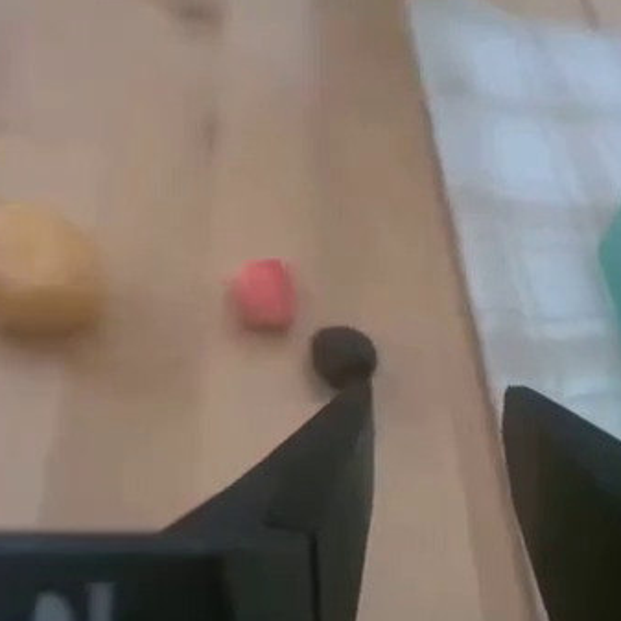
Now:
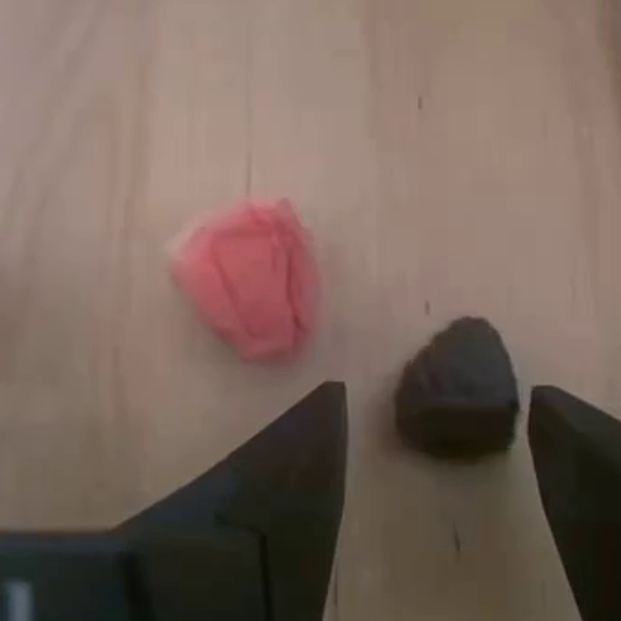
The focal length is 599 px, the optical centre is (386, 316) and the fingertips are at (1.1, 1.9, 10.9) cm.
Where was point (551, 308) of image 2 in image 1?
[408, 313]
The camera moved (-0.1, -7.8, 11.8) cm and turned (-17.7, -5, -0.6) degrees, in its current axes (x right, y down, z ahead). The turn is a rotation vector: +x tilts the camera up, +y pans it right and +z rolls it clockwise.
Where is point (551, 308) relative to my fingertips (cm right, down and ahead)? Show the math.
Match in image 1: (408, 313)
Lens distortion: small
Without the rotation = (408, 313) rotated by (17.7, 5, 0.6) degrees = (465, 121)
Parallax in y = 121 − 308 = -187 px
Pixels from centre = 121 − 316 = -195 px
Depth = (focal length × move down − pixels from centre × move ahead) / parallax = (599 × (-7.8) − (-195) × 11.8) / (-187) = (-4672.2 − (-2301)) / (-187) = -2371.2 / (-187) = 12.7 cm
Right of the camera = (x − centre x) × depth / focal length = (551 − 386) × 12.7 / 599 = 3.5 cm
Down from the camera = (y − centre y) × depth / focal length = (308 − 316) × 12.7 / 599 = -0.2 cm
Offset = (right, down, depth) − fingertips = (3.5, -0.2, 12.7) − (1.1, 1.9, 10.9) = (2.4, -2.1, 1.8) cm
If I closed now, would that point be between the fingertips? no
